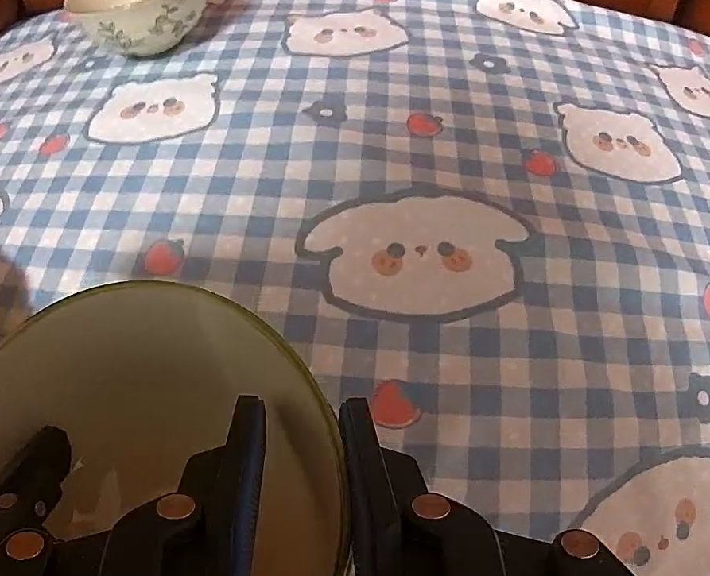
**Question:** the depth at pixel <95, 250>?
**Answer:** Roughly 0.254 m

**Question:** How far back from the lens is pixel <255, 17>?
**Answer:** Roughly 0.387 m

**Question:** How much is the distance from pixel <255, 436> to pixel <255, 17>?
**Answer:** Roughly 0.407 m

**Question:** Does the gap between the lens and pixel <555, 388> exceed 0.11 m? True or false?
**Answer:** True

**Question:** How much more remote from the camera is pixel <516, 496> than pixel <418, 474>?
**Answer:** Roughly 0.105 m

**Question:** Of the two, pixel <595, 139> and pixel <255, 436>, which is closest to the camera?
**Answer:** Pixel <255, 436>

**Question:** Say how far pixel <516, 496> is from pixel <95, 250>.
**Answer:** Roughly 0.256 m

